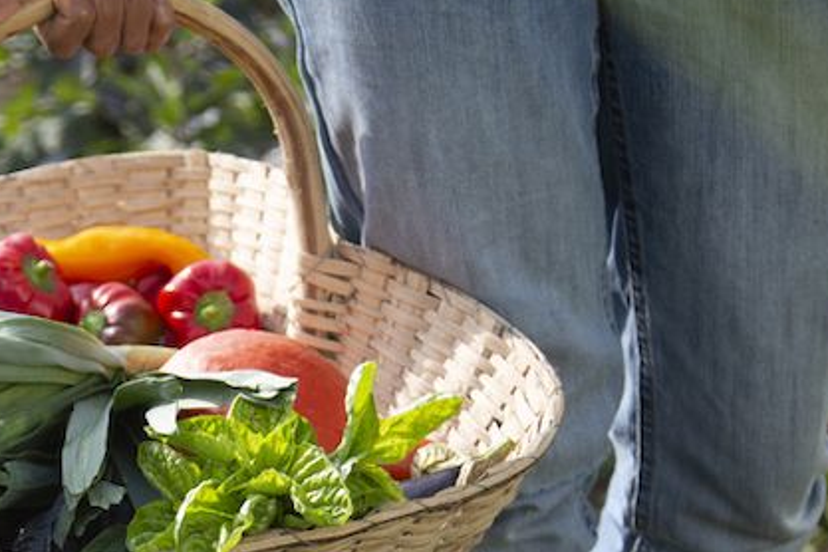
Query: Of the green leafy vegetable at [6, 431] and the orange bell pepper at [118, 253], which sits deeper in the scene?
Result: the orange bell pepper
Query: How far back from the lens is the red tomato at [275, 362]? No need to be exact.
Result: 5 feet
